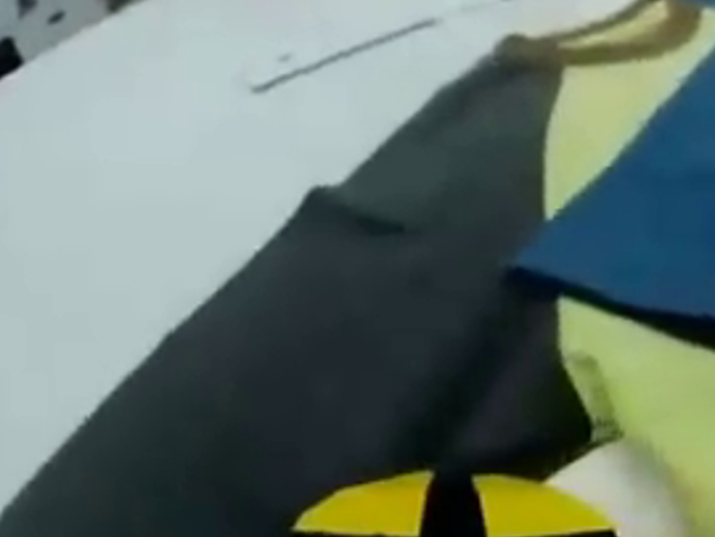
Relative to the camera, is the white desk located at (6, 279) nearer than the spot at (620, 387)?
=> No
Measure how far the white desk located at (6, 279) and the spot at (554, 85) are from each other.
=> About 29.4cm
Estimate the camera's range to the spot at (655, 25).
=> About 25.2cm
is the dark panel located at (242, 464) behind the spot at (329, 41) depth-wise
=> No
How far away does the spot at (615, 62) sit from the point where this was shot?
=> About 23.3cm
